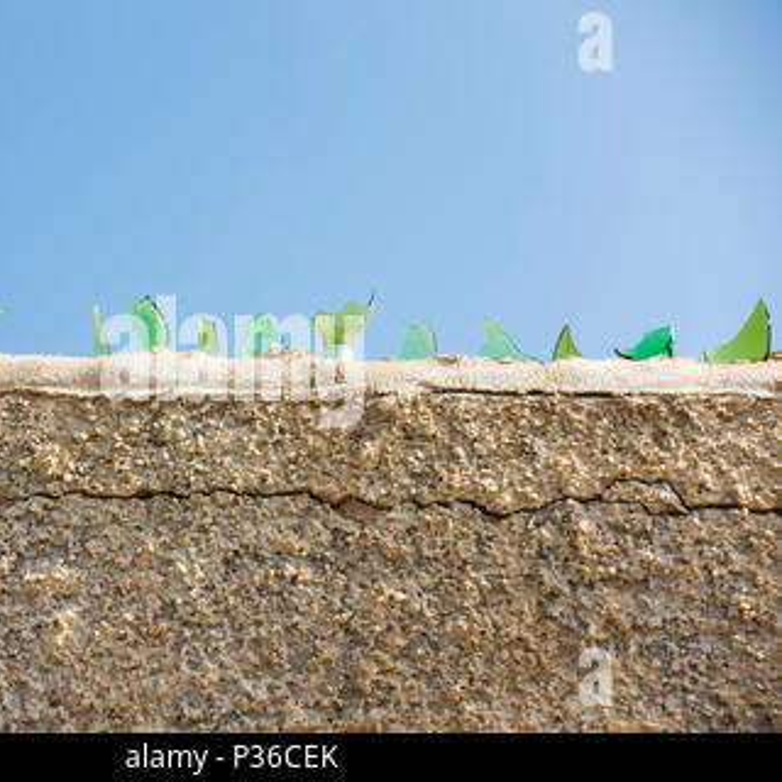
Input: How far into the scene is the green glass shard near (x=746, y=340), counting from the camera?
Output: 152 centimeters from the camera.
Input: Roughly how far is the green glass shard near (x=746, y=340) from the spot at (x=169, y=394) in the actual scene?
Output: approx 57 centimeters
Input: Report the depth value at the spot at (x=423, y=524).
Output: 141 centimeters.
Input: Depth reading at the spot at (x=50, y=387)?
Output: 144 centimeters, roughly.
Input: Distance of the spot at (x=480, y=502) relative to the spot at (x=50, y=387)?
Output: Looks like 41 centimeters.
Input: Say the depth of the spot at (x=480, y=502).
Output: About 141 centimeters.
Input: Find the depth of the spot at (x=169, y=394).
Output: 143 centimeters.
